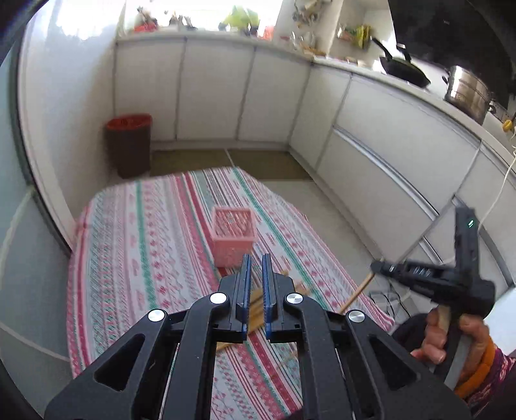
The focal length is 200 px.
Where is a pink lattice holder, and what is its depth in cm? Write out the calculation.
Location: (233, 228)
Endpoints: (231, 266), (234, 207)
Apparent size = √((234 - 231)² + (266 - 207)²) = 59 px
Physical size ≈ 11.7 cm
Depth = focal length × physical size / apparent size = 200 × 11.7 / 59 = 39.7 cm
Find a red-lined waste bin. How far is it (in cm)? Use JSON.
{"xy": [128, 133], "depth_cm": 73.2}
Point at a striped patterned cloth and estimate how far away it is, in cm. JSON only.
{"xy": [142, 254], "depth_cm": 35.4}
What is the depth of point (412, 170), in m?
0.594
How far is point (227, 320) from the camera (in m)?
0.071
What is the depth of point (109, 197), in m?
0.437
